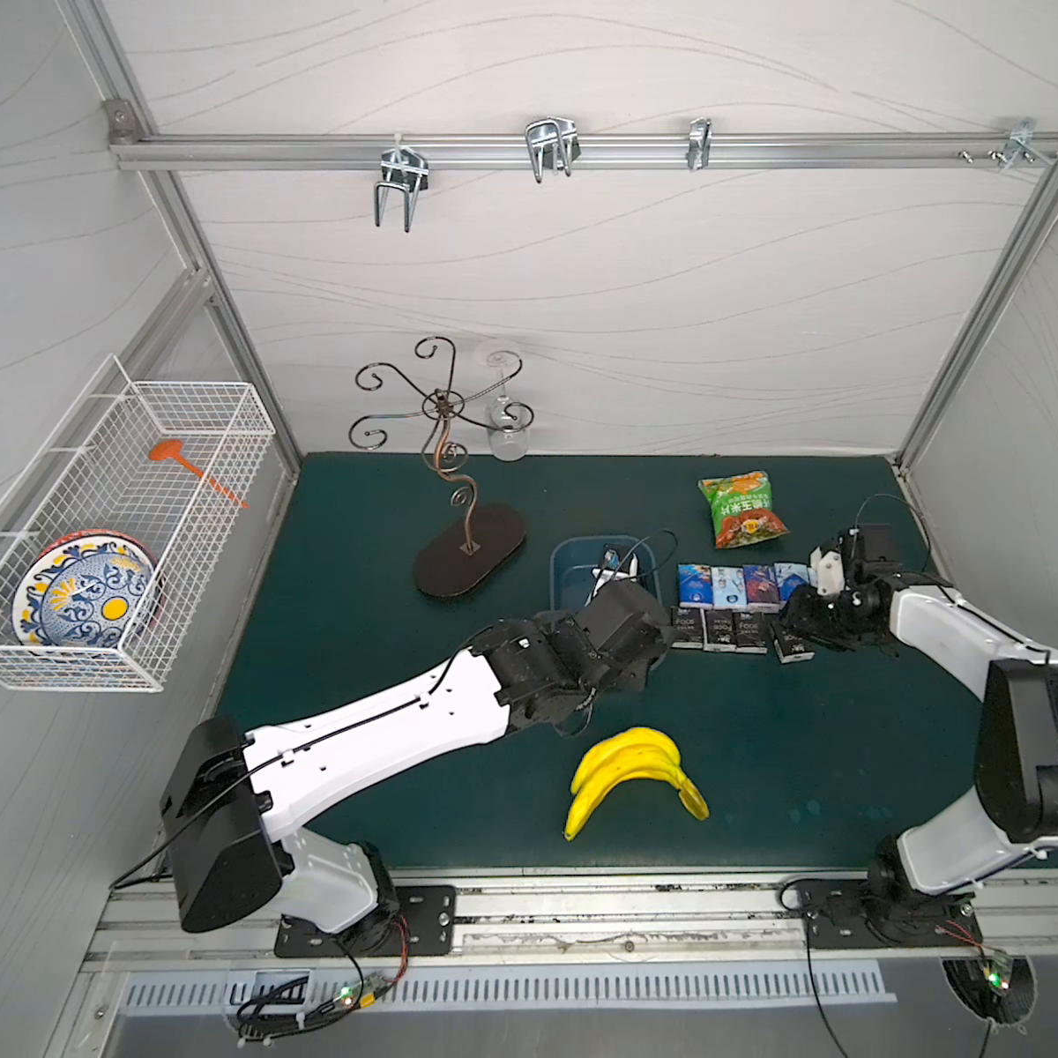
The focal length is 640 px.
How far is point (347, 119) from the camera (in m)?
0.821
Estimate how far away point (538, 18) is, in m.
0.739
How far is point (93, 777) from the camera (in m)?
0.727
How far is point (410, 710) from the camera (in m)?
0.473
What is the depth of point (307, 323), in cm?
103.9
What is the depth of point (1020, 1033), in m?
0.689
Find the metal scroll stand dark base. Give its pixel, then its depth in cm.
(444, 403), 86.2 cm
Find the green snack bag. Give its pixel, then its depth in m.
(742, 510), 1.099 m
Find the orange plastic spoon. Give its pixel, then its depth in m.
(171, 449), 0.798 m
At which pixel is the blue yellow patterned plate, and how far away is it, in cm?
(99, 587), 63.8 cm
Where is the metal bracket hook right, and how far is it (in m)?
(1022, 131), 0.778 m
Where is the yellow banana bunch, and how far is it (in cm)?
(648, 754), 82.2 cm
